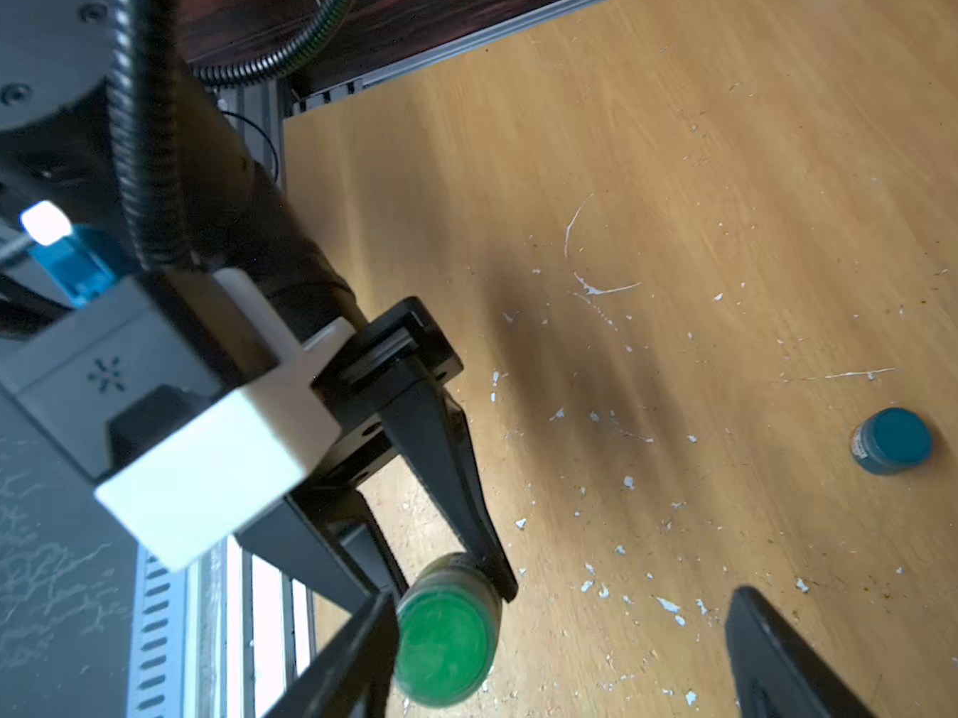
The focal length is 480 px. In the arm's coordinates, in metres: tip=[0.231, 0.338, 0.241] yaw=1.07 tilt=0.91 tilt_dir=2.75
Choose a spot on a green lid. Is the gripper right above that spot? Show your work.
Green lid: pixel (448, 628)
Going straight down, the gripper lands at: (601, 594)
Offset right in the image ≈ -0.036 m
Offset up in the image ≈ -0.006 m
Image right, in the arm's axes = (cos(yaw), sin(yaw)) = (cos(1.07), sin(1.07)) = (0.480, 0.877)
Image up, in the arm's axes = (-sin(yaw), cos(yaw)) = (-0.877, 0.480)
Move = offset right × image right + offset up × image up = -0.036 × (0.480, 0.877) + (-0.006) × (-0.877, 0.480) = (-0.012, -0.034) m
New position = tip + move = (0.231, 0.338) + (-0.012, -0.034) = (0.219, 0.304) m
Distance to move = √((-0.012)² + (-0.034)²) = 0.036 m
Lined up (within 0.02 m)? 0.036 ≥ 0.02, so no
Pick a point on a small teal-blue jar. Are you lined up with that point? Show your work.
Small teal-blue jar: pixel (893, 442)
Going straight down, the gripper lands at: (601, 594)
Offset right in the image ≈ 0.177 m
Offset up in the image ≈ 0.077 m
Image right, in the arm's axes = (cos(yaw), sin(yaw)) = (cos(1.07), sin(1.07)) = (0.480, 0.877)
Image up, in the arm's axes = (-sin(yaw), cos(yaw)) = (-0.877, 0.480)
Move = offset right × image right + offset up × image up = 0.177 × (0.480, 0.877) + 0.077 × (-0.877, 0.480) = (0.017, 0.192) m
New position = tip + move = (0.231, 0.338) + (0.017, 0.192) = (0.248, 0.530) m
Distance to move = √(0.017² + 0.192²) = 0.193 m
Lined up (within 0.02 m)? 0.193 ≥ 0.02, so no
